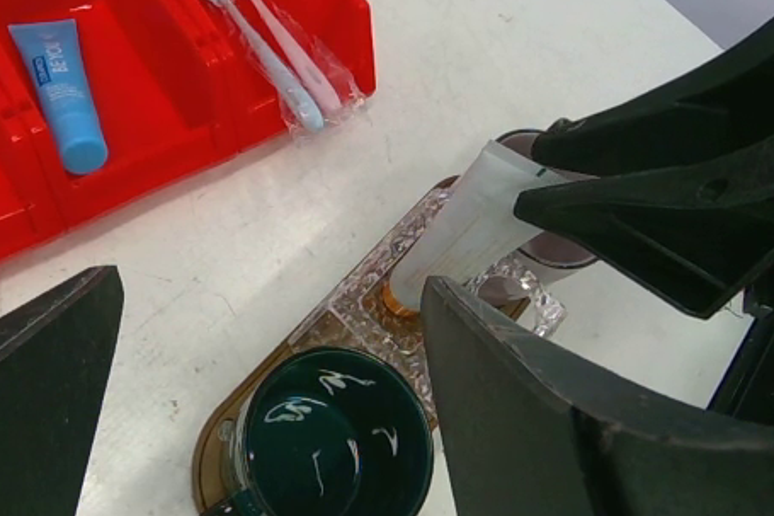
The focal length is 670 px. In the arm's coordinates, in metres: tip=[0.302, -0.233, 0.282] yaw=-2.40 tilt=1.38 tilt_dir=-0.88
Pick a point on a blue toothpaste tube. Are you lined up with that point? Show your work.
Blue toothpaste tube: pixel (46, 45)
Spot straight below the gripper: (165, 454)
Gap right in the image ~ -0.103 m
Gap up in the image ~ 0.238 m
Image right, in the arm's axes = (cos(yaw), sin(yaw)) = (cos(-2.40), sin(-2.40)) = (-0.737, -0.675)
Image up, in the arm's axes = (-sin(yaw), cos(yaw)) = (0.675, -0.737)
Move = gap right * image right + gap up * image up = -0.103 * (-0.737, -0.675) + 0.238 * (0.675, -0.737) = (0.237, -0.106) m
Goal = tip + move = (0.302, -0.233) + (0.237, -0.106) = (0.539, -0.339) m
Length of the move = sqrt(0.237**2 + (-0.106)**2) = 0.260 m
Lined up (within 0.02 m)? 0.260 >= 0.02, so no
